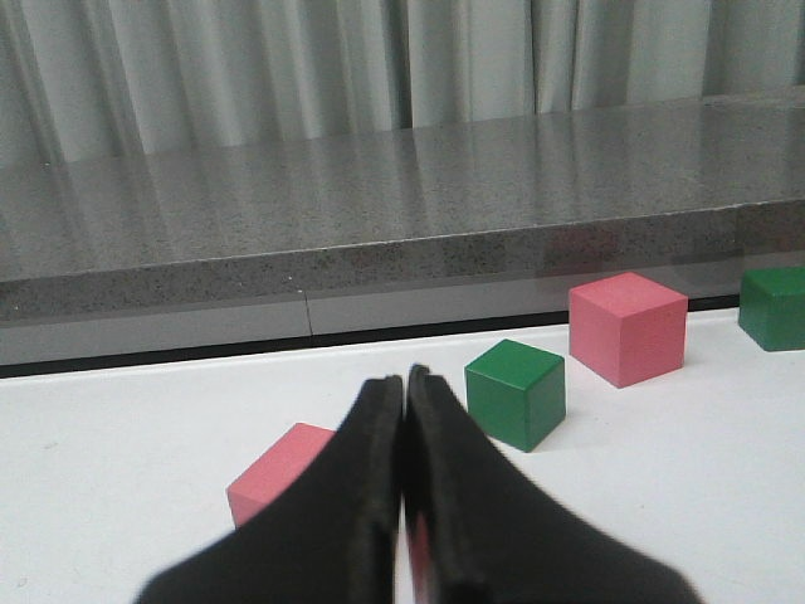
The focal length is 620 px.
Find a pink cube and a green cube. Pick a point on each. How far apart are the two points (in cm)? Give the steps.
Pink cube: at (627, 317), depth ~ 44.1 cm
Green cube: at (516, 380), depth ~ 39.8 cm
Gap across the image ~ 9.4 cm
Depth gap = 44.1 - 39.8 = 4.3 cm
Straight-line distance = sqrt(gap across the image**2 + depth gap**2) = sqrt(9.4**2 + 4.3**2) = 10.3 cm
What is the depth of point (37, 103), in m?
1.131
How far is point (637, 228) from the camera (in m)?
0.523
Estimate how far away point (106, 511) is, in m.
0.400
